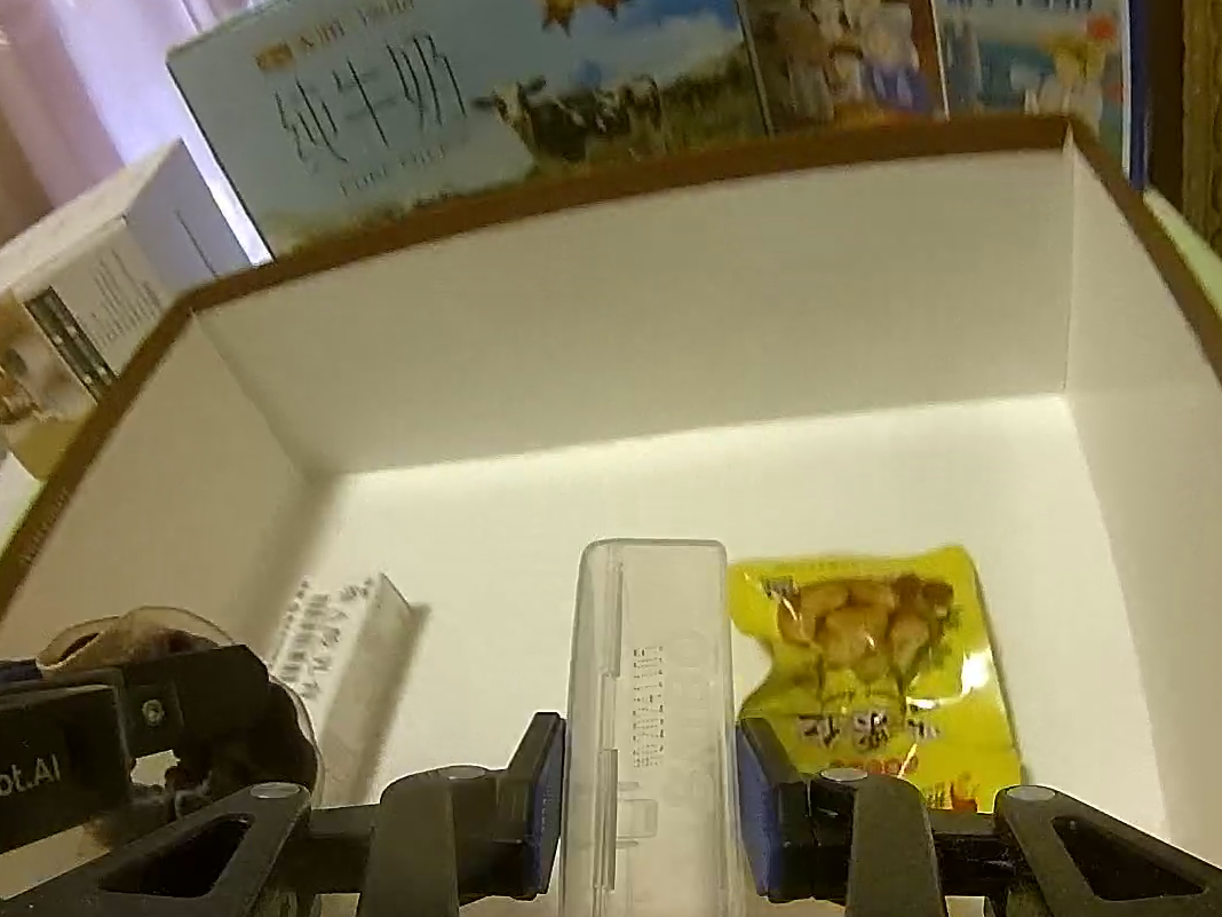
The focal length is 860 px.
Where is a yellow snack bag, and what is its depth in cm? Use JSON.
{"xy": [883, 678], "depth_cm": 22.7}
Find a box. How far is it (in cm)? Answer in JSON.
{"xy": [540, 32], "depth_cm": 35.6}
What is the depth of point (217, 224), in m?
0.503
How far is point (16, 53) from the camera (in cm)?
104.6
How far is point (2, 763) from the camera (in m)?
0.085
